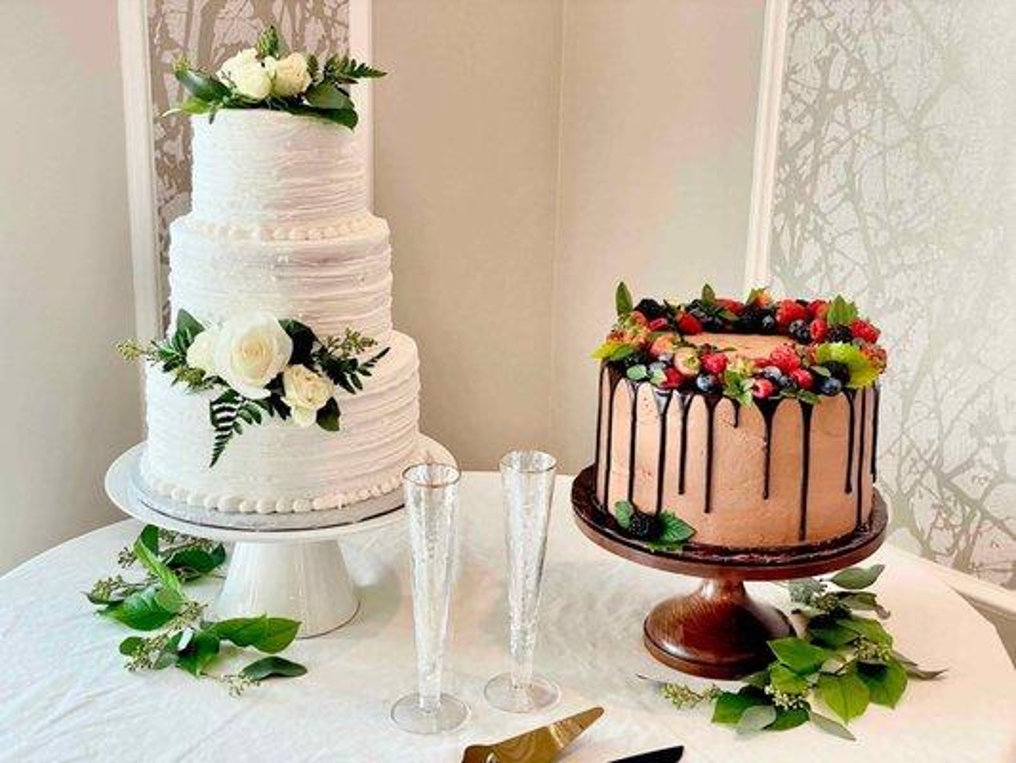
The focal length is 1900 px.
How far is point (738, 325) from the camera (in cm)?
178.8
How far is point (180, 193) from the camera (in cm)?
211.4
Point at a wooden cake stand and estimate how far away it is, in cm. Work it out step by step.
Location: (721, 590)
Opposite edges: (580, 529), (873, 552)
Size in pixels = sqrt((873 - 580)**2 + (552 - 529)**2) = 294 px
True size ~ 26.3 cm
Depth = focal length * true size / size in pixels = 1900 * 26.3 / 294 = 170.0 cm
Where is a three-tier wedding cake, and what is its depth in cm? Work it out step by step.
Location: (281, 306)
Opposite edges: (269, 54), (281, 512)
Size in pixels = sqrt((281 - 269)**2 + (512 - 54)**2) = 458 px
True size ~ 40.9 cm
Depth = focal length * true size / size in pixels = 1900 * 40.9 / 458 = 169.7 cm
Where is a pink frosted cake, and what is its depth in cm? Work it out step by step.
Location: (736, 418)
Opposite edges: (599, 426), (877, 414)
Size in pixels = sqrt((877 - 599)**2 + (426 - 414)**2) = 278 px
True size ~ 24.0 cm
Depth = focal length * true size / size in pixels = 1900 * 24.0 / 278 = 164.0 cm
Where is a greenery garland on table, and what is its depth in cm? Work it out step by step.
Location: (818, 664)
Opposite edges: (677, 706), (883, 630)
Size in pixels = sqrt((883 - 677)**2 + (706 - 630)**2) = 220 px
True size ~ 19.1 cm
Depth = focal length * true size / size in pixels = 1900 * 19.1 / 220 = 165.0 cm
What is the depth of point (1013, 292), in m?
2.014
